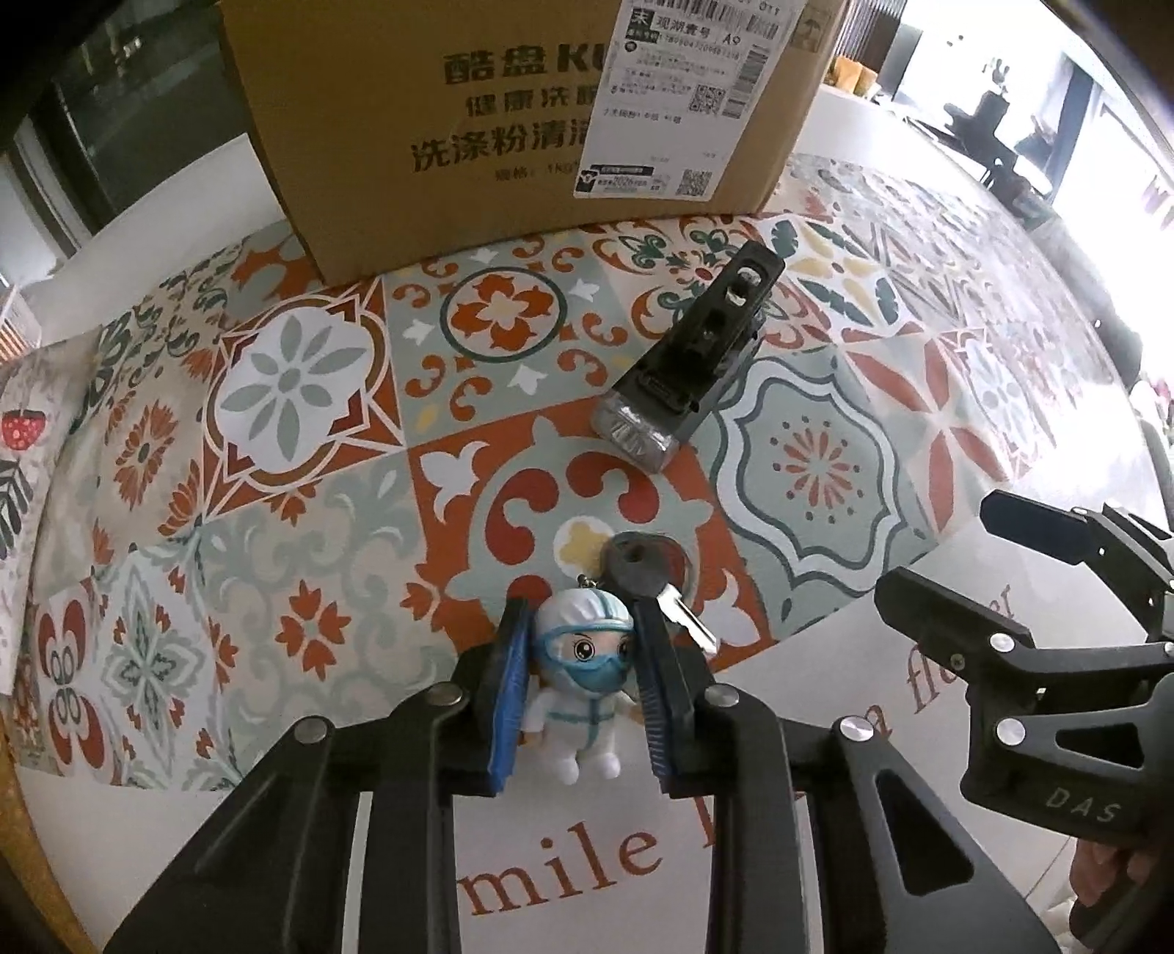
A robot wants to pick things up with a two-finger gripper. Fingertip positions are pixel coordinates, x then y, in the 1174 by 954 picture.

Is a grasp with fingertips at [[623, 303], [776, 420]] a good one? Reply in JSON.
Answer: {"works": true}

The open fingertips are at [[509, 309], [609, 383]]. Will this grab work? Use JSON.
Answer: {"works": false, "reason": "misses"}

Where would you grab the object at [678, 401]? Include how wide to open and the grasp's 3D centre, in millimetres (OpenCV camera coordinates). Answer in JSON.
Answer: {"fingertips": [[641, 321], [749, 405]], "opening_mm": 46, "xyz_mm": [37, -45, 139]}

